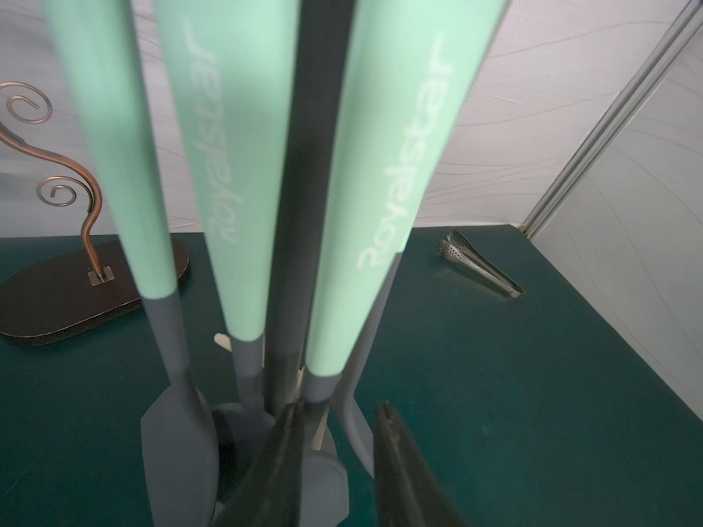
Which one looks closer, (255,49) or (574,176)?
(255,49)

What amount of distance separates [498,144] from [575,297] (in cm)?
33.1

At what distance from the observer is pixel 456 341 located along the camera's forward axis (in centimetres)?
47.6

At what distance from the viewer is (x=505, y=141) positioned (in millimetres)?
578

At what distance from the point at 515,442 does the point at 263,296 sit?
44.4 centimetres

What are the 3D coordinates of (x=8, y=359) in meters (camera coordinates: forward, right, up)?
(0.312, -0.378, -0.099)

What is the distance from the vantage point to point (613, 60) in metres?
0.521

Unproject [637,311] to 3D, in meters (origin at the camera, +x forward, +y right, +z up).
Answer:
(0.591, 0.548, -0.086)

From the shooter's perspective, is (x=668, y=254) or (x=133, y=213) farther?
(x=668, y=254)

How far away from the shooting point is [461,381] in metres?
0.432

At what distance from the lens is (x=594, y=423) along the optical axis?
438 mm

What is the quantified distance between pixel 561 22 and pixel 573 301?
0.459m

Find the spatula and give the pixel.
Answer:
[177, 446]

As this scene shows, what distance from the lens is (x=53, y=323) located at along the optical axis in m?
0.330

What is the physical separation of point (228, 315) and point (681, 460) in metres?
0.648

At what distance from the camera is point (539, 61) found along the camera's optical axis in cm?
48.4

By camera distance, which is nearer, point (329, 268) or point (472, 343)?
point (329, 268)

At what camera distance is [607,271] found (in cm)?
63.2
